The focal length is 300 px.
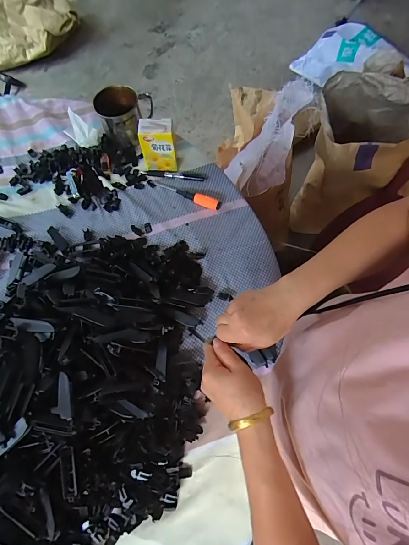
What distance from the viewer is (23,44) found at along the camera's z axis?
6.630 feet

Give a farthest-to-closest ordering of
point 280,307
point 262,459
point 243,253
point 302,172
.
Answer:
1. point 302,172
2. point 243,253
3. point 280,307
4. point 262,459

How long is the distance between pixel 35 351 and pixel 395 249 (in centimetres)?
52.4

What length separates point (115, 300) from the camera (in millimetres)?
493

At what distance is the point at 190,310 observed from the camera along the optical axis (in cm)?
54.5

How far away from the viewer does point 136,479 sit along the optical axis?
43.5 cm

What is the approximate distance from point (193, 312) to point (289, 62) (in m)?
2.156

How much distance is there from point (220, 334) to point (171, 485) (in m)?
0.255

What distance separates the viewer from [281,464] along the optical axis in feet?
1.007

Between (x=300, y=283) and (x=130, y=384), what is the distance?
290 mm

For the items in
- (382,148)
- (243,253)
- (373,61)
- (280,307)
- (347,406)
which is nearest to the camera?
(347,406)

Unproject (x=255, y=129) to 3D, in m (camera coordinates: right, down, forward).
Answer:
(0.190, -0.534, 1.125)

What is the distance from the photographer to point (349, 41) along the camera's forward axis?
1936 mm

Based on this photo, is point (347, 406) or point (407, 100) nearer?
point (347, 406)

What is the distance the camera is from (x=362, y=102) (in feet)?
3.576

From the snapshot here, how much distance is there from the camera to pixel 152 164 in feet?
2.123

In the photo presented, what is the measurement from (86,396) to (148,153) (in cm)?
46.6

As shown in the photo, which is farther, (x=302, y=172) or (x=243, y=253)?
(x=302, y=172)

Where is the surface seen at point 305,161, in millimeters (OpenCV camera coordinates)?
(509, -561, 1533)

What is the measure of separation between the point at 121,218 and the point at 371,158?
0.776m

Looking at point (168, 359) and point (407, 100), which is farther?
point (407, 100)

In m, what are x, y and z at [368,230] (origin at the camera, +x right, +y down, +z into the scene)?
(0.205, -0.053, 0.381)

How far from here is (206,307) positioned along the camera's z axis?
555 mm
